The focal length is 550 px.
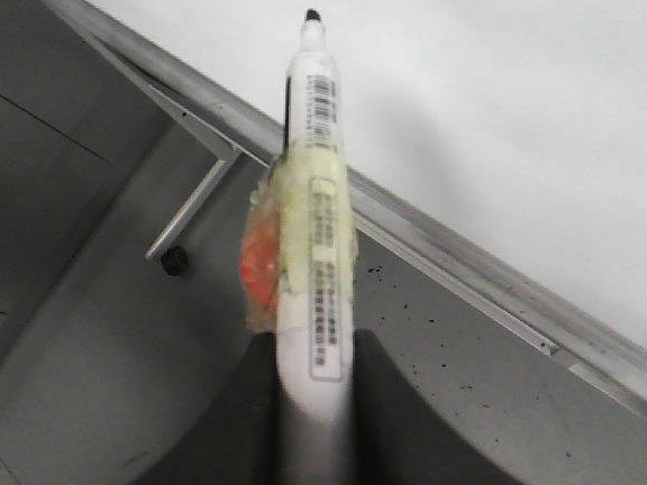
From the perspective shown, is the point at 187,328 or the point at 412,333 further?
the point at 187,328

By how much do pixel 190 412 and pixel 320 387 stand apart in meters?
1.151

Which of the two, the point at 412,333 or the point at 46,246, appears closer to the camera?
the point at 412,333

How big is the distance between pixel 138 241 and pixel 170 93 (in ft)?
3.407

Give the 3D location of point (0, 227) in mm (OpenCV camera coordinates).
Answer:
(-653, -31, 1115)

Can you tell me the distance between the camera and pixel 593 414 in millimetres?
947

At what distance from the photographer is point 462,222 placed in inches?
9.53

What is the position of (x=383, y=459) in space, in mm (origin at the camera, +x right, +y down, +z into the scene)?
(8, 30, 77)

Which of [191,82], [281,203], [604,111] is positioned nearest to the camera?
[281,203]

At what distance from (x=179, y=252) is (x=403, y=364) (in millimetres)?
563

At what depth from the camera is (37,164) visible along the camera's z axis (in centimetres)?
109.7

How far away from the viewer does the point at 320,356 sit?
97 millimetres

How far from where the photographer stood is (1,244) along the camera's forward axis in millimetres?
1142

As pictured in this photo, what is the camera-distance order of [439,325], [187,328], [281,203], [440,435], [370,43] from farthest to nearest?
[187,328] > [439,325] > [370,43] > [281,203] > [440,435]

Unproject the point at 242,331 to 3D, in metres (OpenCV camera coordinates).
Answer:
(-0.174, 0.190, 1.176)

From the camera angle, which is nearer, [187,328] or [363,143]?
[363,143]

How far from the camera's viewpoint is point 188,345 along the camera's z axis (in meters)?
1.206

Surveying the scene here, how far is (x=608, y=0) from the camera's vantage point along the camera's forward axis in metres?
0.157

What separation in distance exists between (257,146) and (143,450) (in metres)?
1.051

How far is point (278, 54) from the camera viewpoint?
26.4 cm

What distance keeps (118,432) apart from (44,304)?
0.369 meters

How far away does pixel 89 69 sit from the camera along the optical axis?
105.8 centimetres

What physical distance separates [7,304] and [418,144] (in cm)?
127.1
